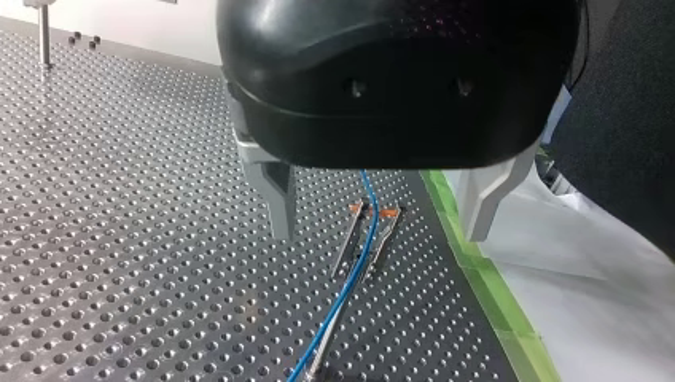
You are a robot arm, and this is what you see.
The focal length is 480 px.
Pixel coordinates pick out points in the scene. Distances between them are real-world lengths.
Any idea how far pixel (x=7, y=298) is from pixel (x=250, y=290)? approximately 184mm
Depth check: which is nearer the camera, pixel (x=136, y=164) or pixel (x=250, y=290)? pixel (x=250, y=290)
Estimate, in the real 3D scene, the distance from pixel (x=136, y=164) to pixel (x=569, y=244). approximately 602mm
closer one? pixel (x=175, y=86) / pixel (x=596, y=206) pixel (x=175, y=86)
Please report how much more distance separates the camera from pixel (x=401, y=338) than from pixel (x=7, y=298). approximately 82mm
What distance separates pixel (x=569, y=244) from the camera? approximately 719mm
